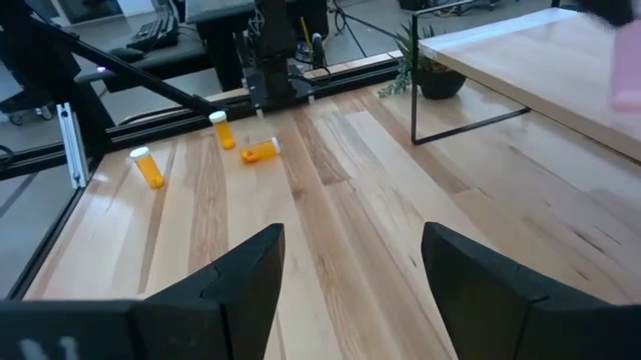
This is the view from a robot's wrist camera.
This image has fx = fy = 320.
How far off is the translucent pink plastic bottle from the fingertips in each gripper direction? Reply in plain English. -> Travel 16.4 cm right, 5.5 cm up and 10.2 cm forward.
